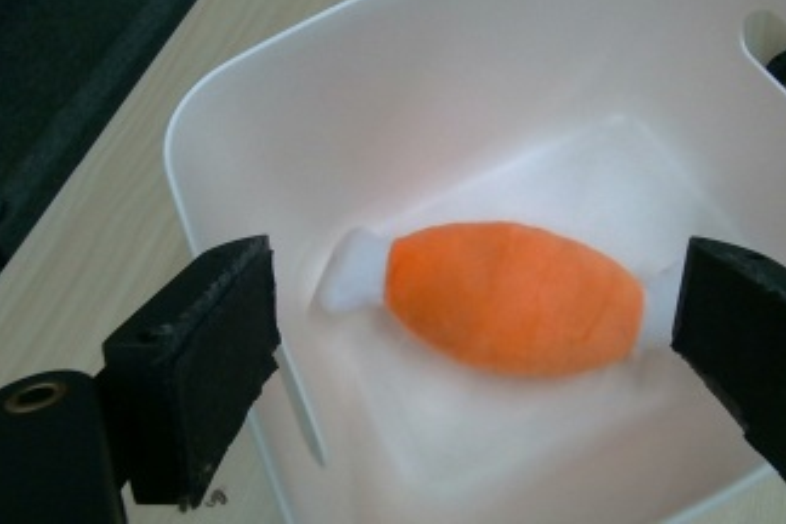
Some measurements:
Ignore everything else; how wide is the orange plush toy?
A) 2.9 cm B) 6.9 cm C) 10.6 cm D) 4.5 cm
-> B) 6.9 cm
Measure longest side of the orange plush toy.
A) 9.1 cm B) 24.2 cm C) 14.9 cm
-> C) 14.9 cm
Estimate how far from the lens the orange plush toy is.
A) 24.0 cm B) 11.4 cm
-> A) 24.0 cm
